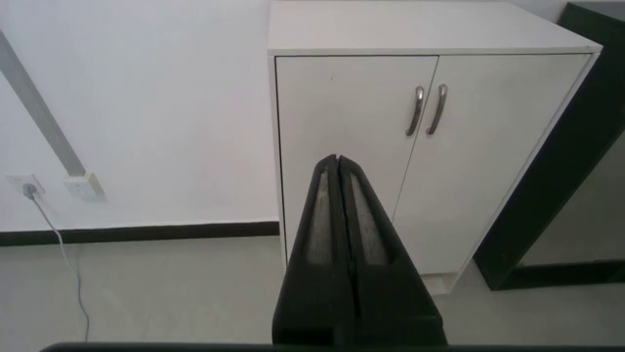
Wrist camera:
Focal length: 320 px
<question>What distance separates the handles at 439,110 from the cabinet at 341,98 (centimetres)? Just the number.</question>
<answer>18.9</answer>
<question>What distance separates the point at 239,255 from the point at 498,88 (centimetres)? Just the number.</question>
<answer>97.9</answer>
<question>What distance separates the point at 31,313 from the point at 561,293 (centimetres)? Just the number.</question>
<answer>181.0</answer>
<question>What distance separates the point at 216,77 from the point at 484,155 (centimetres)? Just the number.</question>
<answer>68.1</answer>
